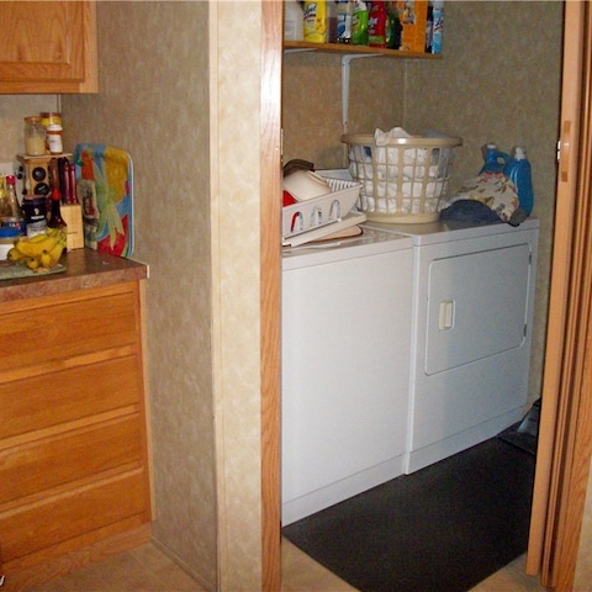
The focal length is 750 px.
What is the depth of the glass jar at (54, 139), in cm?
234.2
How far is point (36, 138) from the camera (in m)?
2.350
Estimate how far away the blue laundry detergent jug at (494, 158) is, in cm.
298.4
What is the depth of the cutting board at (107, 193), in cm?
222.7
